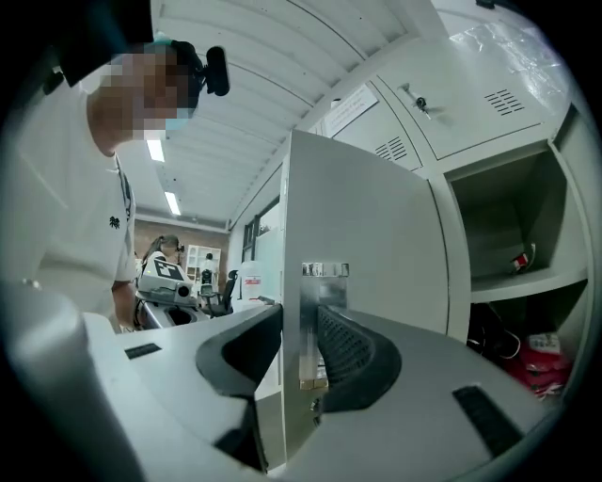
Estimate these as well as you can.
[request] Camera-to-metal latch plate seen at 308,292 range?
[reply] 0.11 m
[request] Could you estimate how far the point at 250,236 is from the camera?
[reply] 3.82 m
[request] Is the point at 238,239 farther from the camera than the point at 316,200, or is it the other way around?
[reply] the point at 238,239
